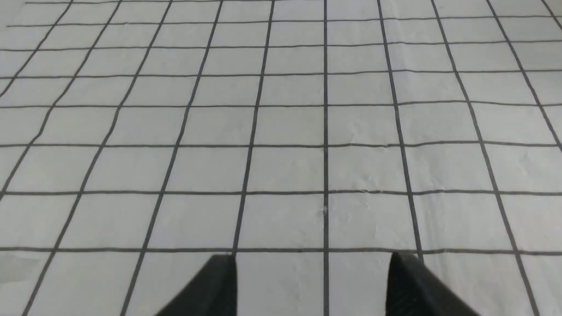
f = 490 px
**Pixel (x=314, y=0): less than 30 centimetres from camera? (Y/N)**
N.

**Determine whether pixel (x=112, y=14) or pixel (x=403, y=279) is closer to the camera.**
Pixel (x=403, y=279).

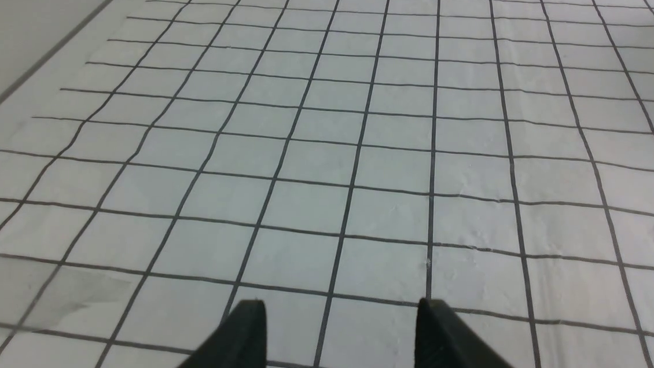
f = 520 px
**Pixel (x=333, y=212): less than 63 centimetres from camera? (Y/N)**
Y.

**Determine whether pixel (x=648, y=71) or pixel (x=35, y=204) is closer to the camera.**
Pixel (x=35, y=204).

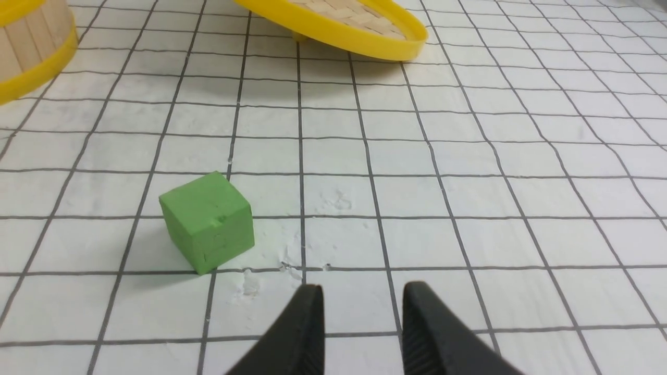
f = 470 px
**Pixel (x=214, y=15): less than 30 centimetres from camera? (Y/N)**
N.

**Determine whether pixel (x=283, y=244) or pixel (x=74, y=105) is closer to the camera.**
Pixel (x=283, y=244).

